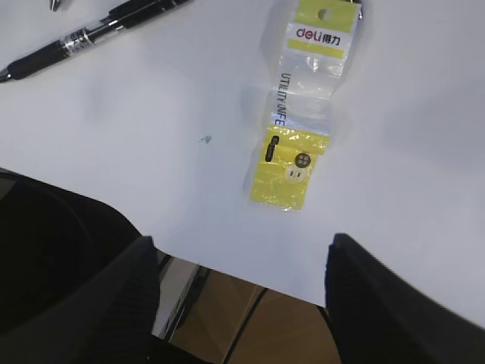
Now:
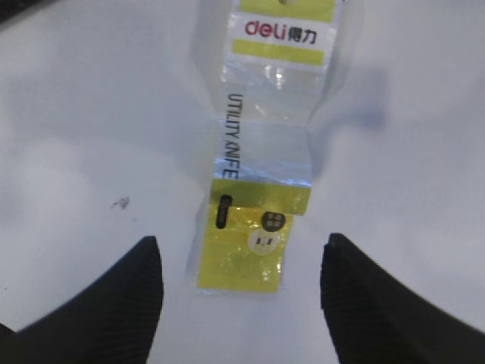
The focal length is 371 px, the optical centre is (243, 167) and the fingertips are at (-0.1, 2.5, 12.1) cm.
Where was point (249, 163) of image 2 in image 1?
[291, 117]
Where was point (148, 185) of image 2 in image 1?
[224, 129]
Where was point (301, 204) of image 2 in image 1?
[323, 147]
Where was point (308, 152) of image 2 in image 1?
[329, 115]
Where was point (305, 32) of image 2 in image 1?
[333, 38]
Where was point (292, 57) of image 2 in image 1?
[324, 52]
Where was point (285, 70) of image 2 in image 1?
[319, 60]
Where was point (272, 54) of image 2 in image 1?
[311, 50]
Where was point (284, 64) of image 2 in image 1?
[318, 57]
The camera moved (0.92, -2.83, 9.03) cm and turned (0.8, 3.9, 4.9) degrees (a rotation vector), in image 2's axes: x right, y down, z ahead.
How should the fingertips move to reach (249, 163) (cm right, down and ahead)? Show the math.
Match in image 1: (291, 117)
Lens distortion: small
Without the rotation = (291, 117) rotated by (-0.8, -3.9, -4.9) degrees = (261, 120)
Disparity in y = 120 - 163 = -43 px
Pixels from centre = 120 - 167 = -47 px
Depth = (focal length * move down - pixels from centre * move ahead) / disparity = (371 * (-2.83) - (-47) * 9.03) / (-43) = (-1049.93 - (-424.41)) / (-43) = -625.52 / (-43) = 14.5 cm
Right of the camera = (x - centre x) * depth / focal length = (249 - 243) * 14.5 / 371 = 0.2 cm
Down from the camera = (y - centre y) * depth / focal length = (163 - 167) * 14.5 / 371 = -0.2 cm
From the fingertips = (right, down, depth) - fingertips = (0.2, -0.2, 14.5) - (-0.1, 2.5, 12.1) = (0.3, -2.7, 2.4) cm
Between the fingers? no
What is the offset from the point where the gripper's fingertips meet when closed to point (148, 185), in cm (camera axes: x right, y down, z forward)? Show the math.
Match in image 1: (224, 129)
Lens distortion: small
Without the rotation = (224, 129) rotated by (-0.8, -3.9, -4.9) degrees = (196, 137)
Disparity in x = 196 - 148 = 48 px
Pixels from centre = 196 - 243 = -47 px
Depth = (focal length * move right - pixels from centre * move ahead) / disparity = (371 * 0.92 - (-47) * 9.03) / 48 = (341.32 - (-424.41)) / 48 = 765.73 / 48 = 16.0 cm
Right of the camera = (x - centre x) * depth / focal length = (148 - 243) * 16.0 / 371 = -4.1 cm
Down from the camera = (y - centre y) * depth / focal length = (185 - 167) * 16.0 / 371 = 0.8 cm
From the fingertips = (right, down, depth) - fingertips = (-4.1, 0.8, 16.0) - (-0.1, 2.5, 12.1) = (-4.0, -1.7, 3.9) cm
Between the fingers? no
